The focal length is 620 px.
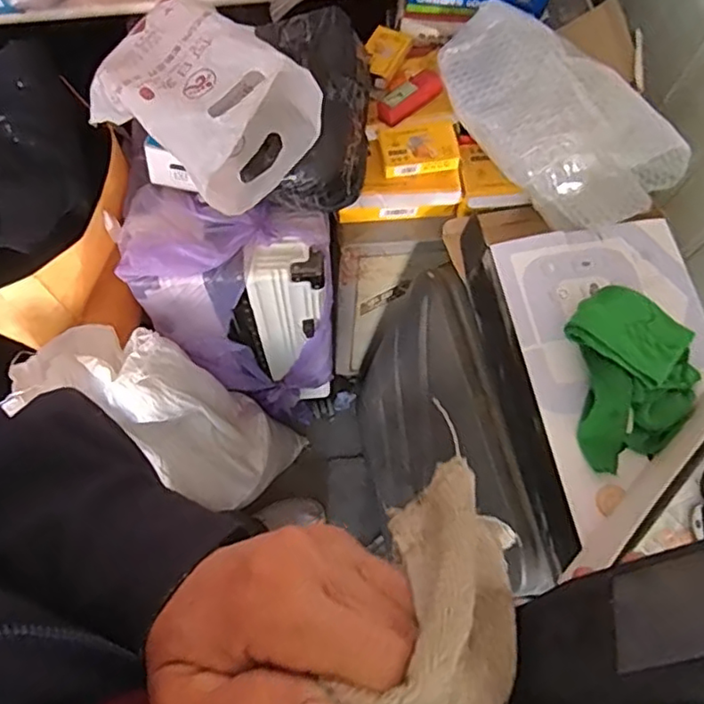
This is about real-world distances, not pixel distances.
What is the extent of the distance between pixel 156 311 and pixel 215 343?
0.124 m

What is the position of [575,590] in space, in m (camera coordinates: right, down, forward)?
(0.096, 0.103, 0.286)

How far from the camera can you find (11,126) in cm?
68.2

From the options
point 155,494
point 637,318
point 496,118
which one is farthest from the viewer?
point 496,118

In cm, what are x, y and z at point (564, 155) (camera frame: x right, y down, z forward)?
(22.1, -20.7, 66.8)

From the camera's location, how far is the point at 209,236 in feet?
2.494

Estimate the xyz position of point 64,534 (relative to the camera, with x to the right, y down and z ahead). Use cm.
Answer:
(-12.1, 7.6, 25.2)

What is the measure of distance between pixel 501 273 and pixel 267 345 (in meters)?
0.418

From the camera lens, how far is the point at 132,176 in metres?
0.789

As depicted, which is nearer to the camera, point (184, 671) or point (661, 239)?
point (184, 671)

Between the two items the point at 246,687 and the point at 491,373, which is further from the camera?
the point at 491,373

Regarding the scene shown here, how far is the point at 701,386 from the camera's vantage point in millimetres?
636

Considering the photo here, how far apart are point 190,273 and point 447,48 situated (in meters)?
0.420

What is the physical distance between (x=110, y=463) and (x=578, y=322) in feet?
1.536

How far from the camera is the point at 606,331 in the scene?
0.609m

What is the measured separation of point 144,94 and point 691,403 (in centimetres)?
61.7

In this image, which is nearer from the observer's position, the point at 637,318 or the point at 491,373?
the point at 637,318

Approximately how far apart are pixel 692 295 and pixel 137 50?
649 millimetres

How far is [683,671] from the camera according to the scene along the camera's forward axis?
22.1 centimetres

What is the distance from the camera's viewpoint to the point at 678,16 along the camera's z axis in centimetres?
83.6

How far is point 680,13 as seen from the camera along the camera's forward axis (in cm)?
83.4

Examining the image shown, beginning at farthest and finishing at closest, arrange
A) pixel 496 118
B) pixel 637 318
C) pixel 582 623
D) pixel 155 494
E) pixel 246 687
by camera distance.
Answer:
pixel 496 118 → pixel 637 318 → pixel 155 494 → pixel 582 623 → pixel 246 687

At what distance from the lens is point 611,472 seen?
605 mm
